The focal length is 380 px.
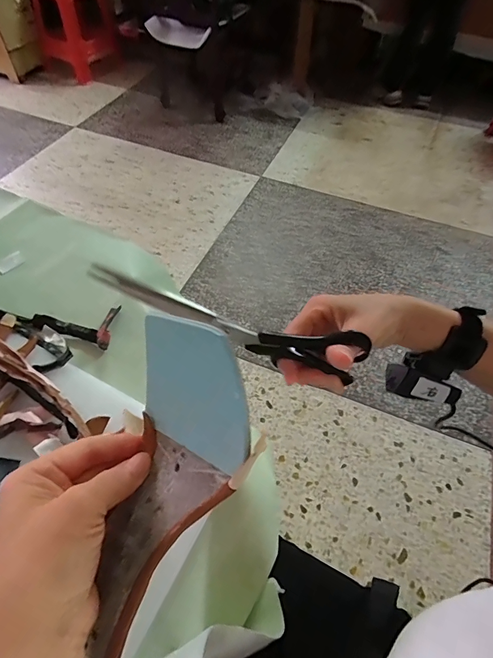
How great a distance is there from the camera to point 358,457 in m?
1.037

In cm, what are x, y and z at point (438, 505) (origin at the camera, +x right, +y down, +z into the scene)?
(49.4, 45.4, 97.1)

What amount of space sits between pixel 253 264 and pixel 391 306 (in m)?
1.161

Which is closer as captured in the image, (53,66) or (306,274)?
(306,274)

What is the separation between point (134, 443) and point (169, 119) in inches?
86.05

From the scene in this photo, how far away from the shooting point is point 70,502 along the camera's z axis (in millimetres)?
180

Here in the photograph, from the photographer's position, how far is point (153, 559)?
0.652ft

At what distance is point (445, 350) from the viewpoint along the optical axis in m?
0.348

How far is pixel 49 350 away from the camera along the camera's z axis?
376 millimetres

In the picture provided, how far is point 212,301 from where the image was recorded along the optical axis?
1.333 meters

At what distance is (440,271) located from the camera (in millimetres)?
1464

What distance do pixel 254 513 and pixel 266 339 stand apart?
10.28 inches

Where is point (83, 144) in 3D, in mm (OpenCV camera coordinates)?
(-800, -900, 1847)

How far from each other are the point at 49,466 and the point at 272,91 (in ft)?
7.624

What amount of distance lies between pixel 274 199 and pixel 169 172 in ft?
1.687

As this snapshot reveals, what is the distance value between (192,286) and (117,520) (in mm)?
1186

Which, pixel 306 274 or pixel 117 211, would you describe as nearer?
pixel 306 274

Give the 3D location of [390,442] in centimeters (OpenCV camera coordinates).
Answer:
(40.6, 32.1, 106.7)

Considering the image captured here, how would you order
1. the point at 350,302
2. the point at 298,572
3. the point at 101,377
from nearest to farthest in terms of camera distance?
the point at 350,302
the point at 101,377
the point at 298,572

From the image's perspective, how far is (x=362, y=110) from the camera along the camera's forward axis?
2.094 metres

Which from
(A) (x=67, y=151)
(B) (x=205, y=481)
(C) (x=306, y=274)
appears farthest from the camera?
(A) (x=67, y=151)

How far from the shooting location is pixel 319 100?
81.88 inches

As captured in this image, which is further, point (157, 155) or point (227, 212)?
point (157, 155)
